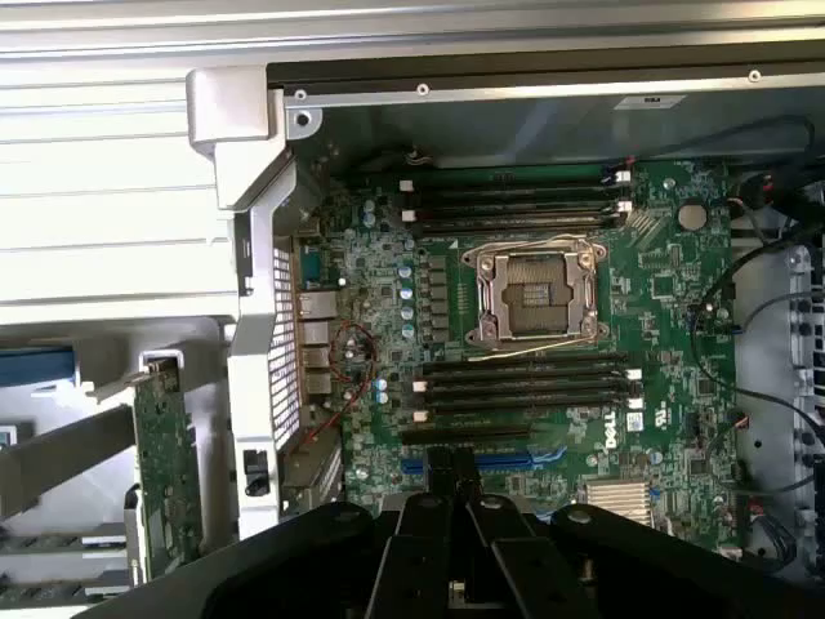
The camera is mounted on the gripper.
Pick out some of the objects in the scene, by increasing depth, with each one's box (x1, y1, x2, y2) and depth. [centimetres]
1. black cable: [636, 115, 816, 166], 26.5 cm
2. blue plastic part: [0, 347, 76, 387], 29.6 cm
3. green motherboard: [134, 360, 202, 580], 32.0 cm
4. black cable: [737, 153, 825, 223], 34.1 cm
5. blue plastic part: [401, 446, 567, 475], 35.3 cm
6. black cable: [749, 513, 798, 574], 35.5 cm
7. silver heatsink: [587, 480, 652, 526], 35.8 cm
8. green motherboard: [298, 161, 736, 548], 36.0 cm

